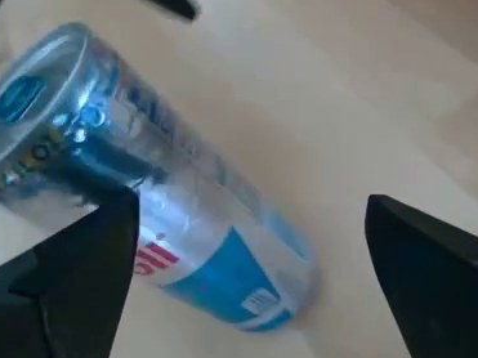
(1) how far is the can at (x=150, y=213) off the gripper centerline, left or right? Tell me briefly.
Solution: 28mm to the left, approximately.
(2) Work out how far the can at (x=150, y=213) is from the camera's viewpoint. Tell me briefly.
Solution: The camera is 120mm from the can at (x=150, y=213).
